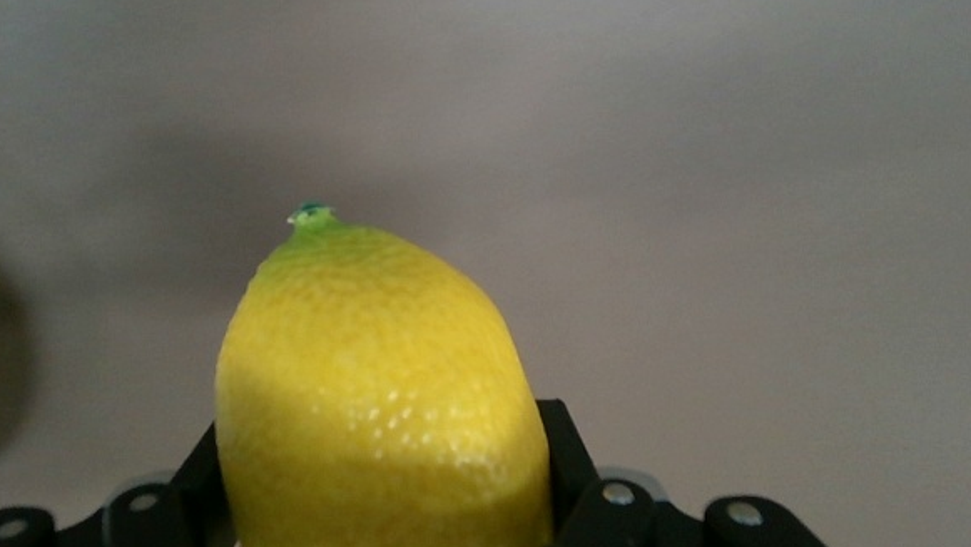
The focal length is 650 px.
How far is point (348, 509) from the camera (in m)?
0.10
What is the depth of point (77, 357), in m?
0.30
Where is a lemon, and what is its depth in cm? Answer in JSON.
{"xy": [381, 445], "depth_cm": 10.0}
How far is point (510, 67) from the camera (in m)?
0.27
